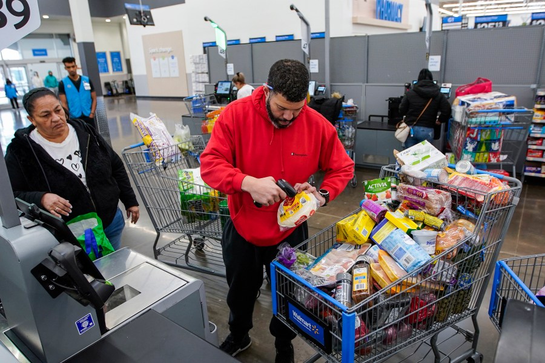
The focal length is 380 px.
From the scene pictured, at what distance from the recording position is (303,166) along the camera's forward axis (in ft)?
6.04

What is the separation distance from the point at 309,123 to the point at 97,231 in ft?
4.07

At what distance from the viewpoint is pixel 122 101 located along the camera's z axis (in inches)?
754

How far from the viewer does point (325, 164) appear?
6.41 feet

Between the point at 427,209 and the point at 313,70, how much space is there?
5832mm

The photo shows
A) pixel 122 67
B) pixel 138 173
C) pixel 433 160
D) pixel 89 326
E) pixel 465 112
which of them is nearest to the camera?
pixel 89 326

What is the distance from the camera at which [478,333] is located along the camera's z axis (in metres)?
2.05

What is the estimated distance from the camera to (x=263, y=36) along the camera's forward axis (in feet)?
41.8

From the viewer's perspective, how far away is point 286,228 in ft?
5.87

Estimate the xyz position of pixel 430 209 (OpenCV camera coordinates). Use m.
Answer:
(0.77, 0.14, 1.86)

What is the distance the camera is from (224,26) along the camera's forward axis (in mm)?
13648

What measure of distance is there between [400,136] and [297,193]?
421 centimetres

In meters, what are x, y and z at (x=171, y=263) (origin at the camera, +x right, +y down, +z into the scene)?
(-0.91, 0.74, 3.39)

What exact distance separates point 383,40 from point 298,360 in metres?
5.81

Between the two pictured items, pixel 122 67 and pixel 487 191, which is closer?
pixel 487 191

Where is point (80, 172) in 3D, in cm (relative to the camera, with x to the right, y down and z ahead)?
(-112, -5, 221)

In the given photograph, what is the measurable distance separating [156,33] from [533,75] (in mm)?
15948

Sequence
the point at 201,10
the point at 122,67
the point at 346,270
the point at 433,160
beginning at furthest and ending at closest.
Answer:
1. the point at 122,67
2. the point at 201,10
3. the point at 433,160
4. the point at 346,270

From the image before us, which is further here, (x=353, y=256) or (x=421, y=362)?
(x=421, y=362)

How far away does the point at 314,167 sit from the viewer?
6.27ft

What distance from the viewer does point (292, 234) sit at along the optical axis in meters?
2.00

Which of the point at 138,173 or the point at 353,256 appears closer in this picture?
the point at 353,256

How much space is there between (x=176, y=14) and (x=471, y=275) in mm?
17382
